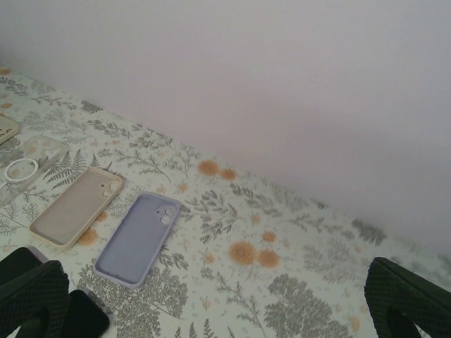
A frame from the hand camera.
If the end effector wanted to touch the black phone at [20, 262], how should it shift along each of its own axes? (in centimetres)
Move the gripper 27.6 centimetres to the left, 22.0 centimetres down and 24.2 centimetres forward.
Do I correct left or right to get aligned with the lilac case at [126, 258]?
For the lilac case at [126, 258], it's left.
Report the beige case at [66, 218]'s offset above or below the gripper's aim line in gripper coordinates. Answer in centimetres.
The TCP, moving up or down in the gripper's own frame to center on the beige case at [66, 218], needs to go 19.9 centimetres down.
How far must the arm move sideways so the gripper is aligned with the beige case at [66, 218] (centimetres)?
It's 24.3 centimetres to the left.
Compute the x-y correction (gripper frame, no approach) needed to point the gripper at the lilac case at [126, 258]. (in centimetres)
The in-plane displacement from the gripper axis to the lilac case at [126, 258] amounts to 13.7 centimetres to the left and 23.2 centimetres down.
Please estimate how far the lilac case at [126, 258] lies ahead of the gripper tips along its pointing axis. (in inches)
About 10.6 inches along the axis.
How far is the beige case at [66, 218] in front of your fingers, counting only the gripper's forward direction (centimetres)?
Approx. 31.9 centimetres.
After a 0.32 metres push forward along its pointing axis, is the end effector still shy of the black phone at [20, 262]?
No
